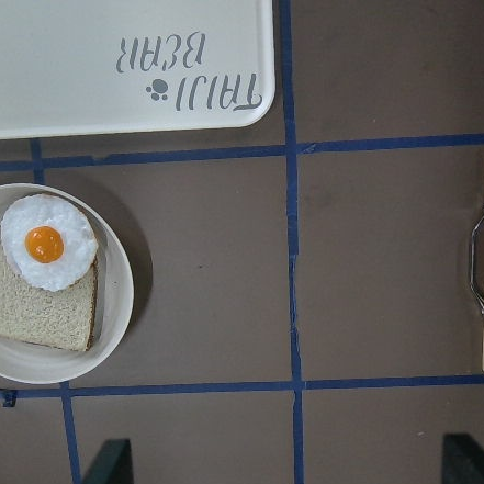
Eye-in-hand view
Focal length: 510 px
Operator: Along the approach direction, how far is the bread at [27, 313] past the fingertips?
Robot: about 34.7 centimetres
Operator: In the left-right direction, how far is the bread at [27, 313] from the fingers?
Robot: 23.1 centimetres left
